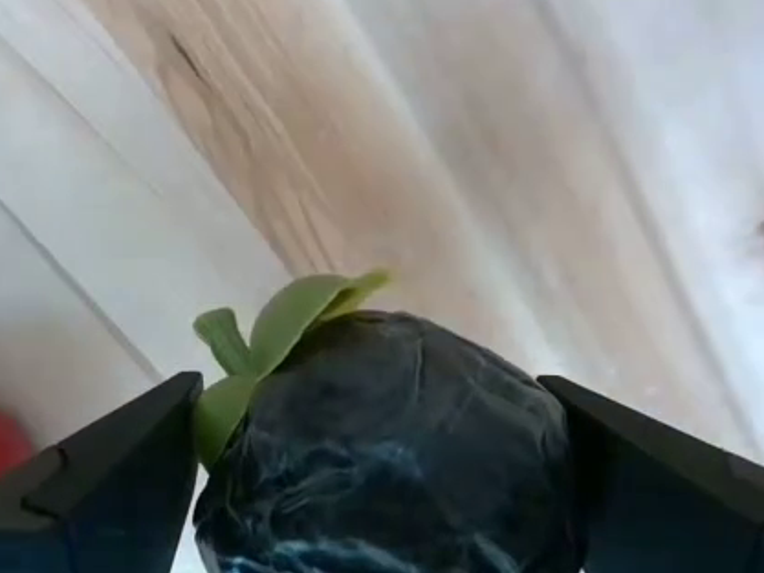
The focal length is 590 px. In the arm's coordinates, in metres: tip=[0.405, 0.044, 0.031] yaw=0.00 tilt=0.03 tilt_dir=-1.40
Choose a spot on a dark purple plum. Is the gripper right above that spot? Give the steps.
Dark purple plum: at (387, 449)
Spot straight below the gripper: (373, 395)
Offset right in the picture ≈ -0.001 m
Offset up in the picture ≈ 0.010 m, ignoring height (the point only appears below the landing spot because of the viewpoint)
Picture right, in the arm's axes = (cos(yaw), sin(yaw)) = (cos(0.00), sin(0.00)) = (1.000, 0.000)
Picture up, in the arm's axes = (-sin(yaw), cos(yaw)) = (0.000, 1.000)
Move = offset right × picture right + offset up × picture up = -0.001 × (1.000, 0.000) + 0.010 × (0.000, 1.000) = (-0.001, 0.010) m
Goal = tip + move = (0.405, 0.044) + (-0.001, 0.010) = (0.404, 0.054) m
Distance to move = √((-0.001)² + 0.010²) = 0.010 m
Lined up (within 0.02 m)? 0.010 < 0.02, so yes
